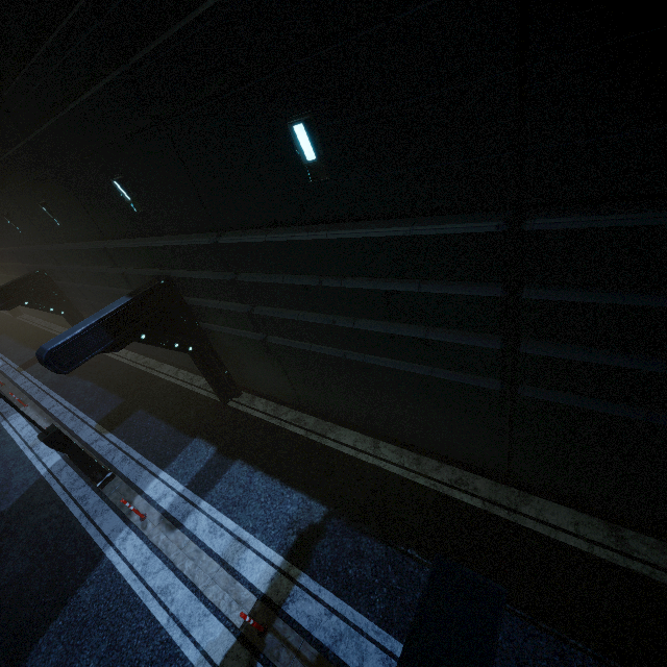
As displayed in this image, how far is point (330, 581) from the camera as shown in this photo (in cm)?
677

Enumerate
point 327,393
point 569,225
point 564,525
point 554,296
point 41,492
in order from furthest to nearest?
point 41,492
point 327,393
point 564,525
point 554,296
point 569,225

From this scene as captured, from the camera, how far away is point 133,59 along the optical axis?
5523 mm

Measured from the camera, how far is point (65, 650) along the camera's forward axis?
7.10 m

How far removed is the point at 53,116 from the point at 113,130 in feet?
9.22

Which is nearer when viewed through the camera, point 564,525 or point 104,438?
point 564,525

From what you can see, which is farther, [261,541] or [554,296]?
[261,541]

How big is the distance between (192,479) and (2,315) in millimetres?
35249

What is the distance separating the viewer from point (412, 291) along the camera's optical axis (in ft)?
17.5

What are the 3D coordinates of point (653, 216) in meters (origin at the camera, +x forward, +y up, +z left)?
(3.29, 1.16, -3.16)

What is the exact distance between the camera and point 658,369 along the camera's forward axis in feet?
13.5

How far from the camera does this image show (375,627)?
5996mm

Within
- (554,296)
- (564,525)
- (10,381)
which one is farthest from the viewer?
(10,381)

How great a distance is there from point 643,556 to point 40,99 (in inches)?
603

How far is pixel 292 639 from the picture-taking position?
6.18 m

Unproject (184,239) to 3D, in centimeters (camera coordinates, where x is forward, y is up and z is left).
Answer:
(821, 232, 366)

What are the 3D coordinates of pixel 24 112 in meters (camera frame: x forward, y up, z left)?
(8.34, 5.54, 7.73)

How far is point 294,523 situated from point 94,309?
14.7m

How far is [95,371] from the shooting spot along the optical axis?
670 inches

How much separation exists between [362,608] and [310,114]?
844cm

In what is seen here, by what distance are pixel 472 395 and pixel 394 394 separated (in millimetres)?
2004

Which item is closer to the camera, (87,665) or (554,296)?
(554,296)

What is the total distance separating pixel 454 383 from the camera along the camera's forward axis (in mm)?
6109
